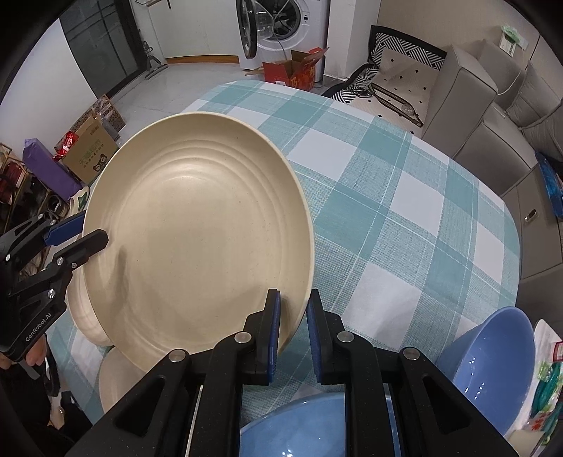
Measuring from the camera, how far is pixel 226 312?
0.136m

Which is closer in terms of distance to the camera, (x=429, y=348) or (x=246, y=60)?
(x=429, y=348)

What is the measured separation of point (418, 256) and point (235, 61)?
1.842 m

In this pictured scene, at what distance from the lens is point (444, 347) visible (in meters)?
0.186

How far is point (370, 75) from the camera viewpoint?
1.107 m

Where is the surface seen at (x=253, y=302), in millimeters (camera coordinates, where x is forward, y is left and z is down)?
(135, 25, 39)

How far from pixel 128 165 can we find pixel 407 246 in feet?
0.983

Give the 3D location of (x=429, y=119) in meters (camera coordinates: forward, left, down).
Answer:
(0.741, -0.651, -0.586)

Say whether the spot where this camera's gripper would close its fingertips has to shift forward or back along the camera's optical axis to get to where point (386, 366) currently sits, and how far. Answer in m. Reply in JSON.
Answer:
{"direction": "back", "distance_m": 0.064}

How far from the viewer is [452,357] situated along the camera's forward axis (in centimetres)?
13.1

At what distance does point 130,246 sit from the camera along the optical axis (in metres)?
0.145

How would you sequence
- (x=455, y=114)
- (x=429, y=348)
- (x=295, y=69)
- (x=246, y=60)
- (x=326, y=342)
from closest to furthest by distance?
(x=326, y=342) < (x=429, y=348) < (x=455, y=114) < (x=295, y=69) < (x=246, y=60)

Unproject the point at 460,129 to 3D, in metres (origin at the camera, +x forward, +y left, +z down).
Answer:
(0.621, -0.730, -0.493)

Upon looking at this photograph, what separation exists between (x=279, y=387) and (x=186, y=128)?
9.62 inches

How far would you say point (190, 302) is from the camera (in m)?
0.139

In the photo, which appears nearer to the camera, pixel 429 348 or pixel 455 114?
pixel 429 348

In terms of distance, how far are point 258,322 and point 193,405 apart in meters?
0.048

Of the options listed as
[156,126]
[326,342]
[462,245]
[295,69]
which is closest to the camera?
[326,342]

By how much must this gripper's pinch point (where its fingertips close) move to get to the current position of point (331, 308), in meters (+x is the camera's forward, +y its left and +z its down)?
(0.080, -0.039, 0.030)

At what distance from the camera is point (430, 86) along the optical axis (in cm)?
100.0

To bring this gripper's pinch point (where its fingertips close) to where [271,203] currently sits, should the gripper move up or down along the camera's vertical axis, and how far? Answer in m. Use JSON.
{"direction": "up", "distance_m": 0.062}

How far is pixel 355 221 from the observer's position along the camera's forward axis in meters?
0.242

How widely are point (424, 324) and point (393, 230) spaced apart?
118mm

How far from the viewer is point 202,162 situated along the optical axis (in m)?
0.144

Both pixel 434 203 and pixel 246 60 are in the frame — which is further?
pixel 246 60

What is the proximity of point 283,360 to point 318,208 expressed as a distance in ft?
0.559

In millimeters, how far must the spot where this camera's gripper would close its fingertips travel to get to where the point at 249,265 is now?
38
